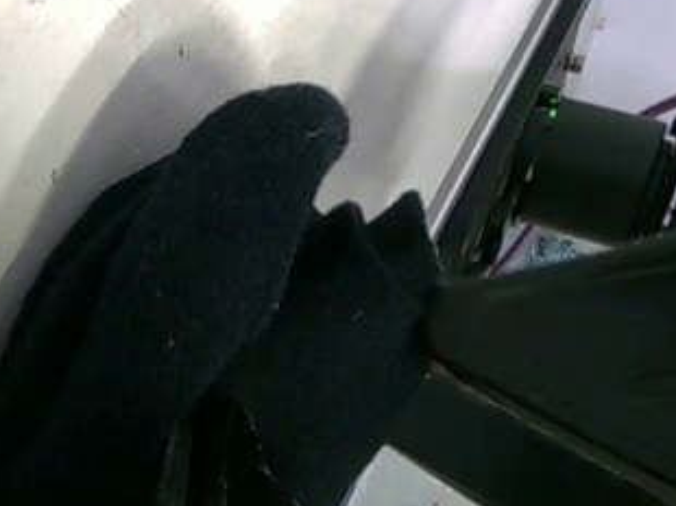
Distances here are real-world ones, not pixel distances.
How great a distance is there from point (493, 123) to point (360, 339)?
261 millimetres

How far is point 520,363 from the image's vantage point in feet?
0.46

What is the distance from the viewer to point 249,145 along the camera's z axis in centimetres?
10.4

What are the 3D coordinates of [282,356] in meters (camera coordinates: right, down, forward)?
(-0.009, 0.017, 0.141)

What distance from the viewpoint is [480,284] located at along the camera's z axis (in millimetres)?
148

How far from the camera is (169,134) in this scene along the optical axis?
0.400 ft

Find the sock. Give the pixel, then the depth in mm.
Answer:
[201,293], 100 mm

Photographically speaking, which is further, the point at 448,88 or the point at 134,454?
the point at 448,88

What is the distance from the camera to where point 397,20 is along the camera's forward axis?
21.1cm

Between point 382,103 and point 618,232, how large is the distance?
22.2cm

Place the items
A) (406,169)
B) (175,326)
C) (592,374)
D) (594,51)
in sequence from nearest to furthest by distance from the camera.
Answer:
(175,326) < (592,374) < (406,169) < (594,51)

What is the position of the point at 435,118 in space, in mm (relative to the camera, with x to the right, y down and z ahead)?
(30, -43, 283)

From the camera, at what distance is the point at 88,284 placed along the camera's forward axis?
10.4cm

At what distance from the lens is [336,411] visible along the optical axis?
149 mm

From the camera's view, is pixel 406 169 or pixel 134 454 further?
pixel 406 169

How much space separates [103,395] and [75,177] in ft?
0.09

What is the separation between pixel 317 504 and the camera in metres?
0.15
